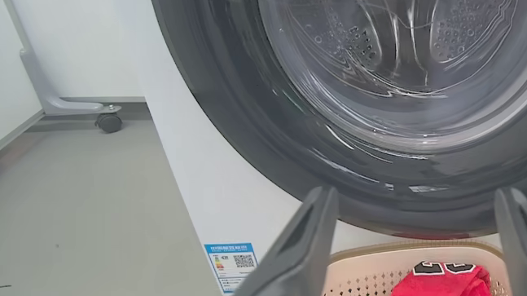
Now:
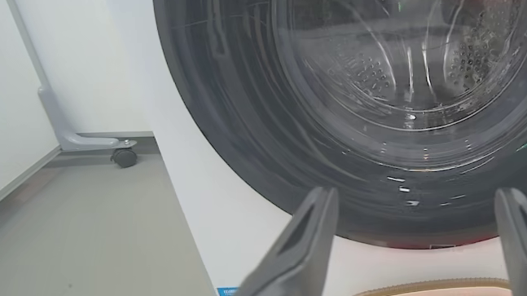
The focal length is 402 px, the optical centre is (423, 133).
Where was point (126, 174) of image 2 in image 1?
[112, 140]
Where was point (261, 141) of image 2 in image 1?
[248, 103]
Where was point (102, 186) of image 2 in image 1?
[87, 150]
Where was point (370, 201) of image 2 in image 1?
[354, 163]
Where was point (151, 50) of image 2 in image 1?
[140, 9]
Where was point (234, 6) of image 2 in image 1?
out of view
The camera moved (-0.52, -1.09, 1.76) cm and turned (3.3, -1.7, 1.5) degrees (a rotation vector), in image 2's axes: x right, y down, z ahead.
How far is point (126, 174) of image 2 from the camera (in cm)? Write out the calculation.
Same point in image 1: (112, 140)
Lens distortion: too large to triangulate
Depth ≈ 103.5 cm
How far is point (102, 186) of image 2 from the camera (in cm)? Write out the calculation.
Same point in image 1: (87, 150)
Lens distortion: too large to triangulate
Depth ≈ 98.9 cm
